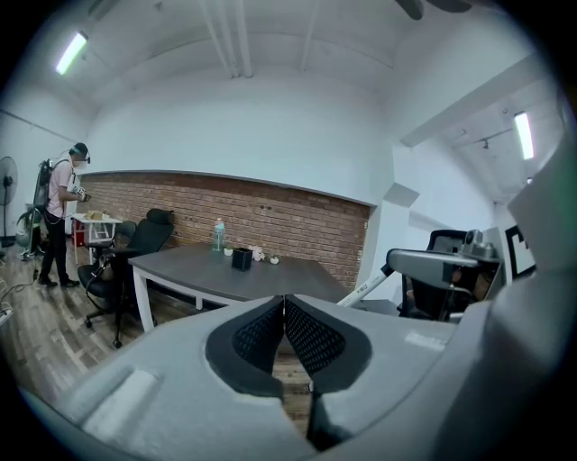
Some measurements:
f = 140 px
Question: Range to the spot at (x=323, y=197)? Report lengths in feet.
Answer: 4.5 ft

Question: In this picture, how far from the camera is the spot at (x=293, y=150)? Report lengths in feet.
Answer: 3.9 ft

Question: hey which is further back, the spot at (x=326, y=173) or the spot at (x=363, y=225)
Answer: the spot at (x=363, y=225)

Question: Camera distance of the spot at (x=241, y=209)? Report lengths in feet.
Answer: 4.3 ft

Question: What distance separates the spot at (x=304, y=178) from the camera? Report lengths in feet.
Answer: 4.0 ft

